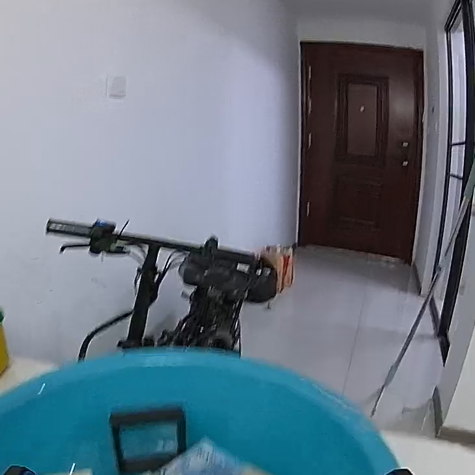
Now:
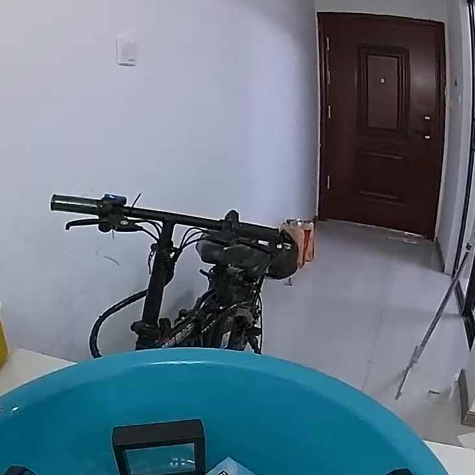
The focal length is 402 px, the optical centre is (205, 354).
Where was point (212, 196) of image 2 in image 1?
[194, 222]
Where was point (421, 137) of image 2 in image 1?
[399, 164]
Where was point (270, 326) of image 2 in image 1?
[250, 348]
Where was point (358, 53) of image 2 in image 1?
[338, 81]
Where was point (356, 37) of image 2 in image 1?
[336, 66]
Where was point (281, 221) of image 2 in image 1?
[260, 248]
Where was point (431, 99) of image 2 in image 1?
[409, 126]
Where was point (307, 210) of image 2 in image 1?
[287, 236]
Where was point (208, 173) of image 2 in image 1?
[190, 201]
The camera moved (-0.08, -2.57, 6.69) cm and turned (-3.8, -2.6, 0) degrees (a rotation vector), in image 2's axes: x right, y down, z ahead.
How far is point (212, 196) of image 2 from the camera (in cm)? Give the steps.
Same point in image 1: (194, 222)
Lens distortion: too large to triangulate
Estimated depth ≈ 173.6 cm
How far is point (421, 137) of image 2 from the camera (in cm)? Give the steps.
Same point in image 1: (399, 164)
Lens distortion: too large to triangulate
Estimated depth ≈ 291.1 cm
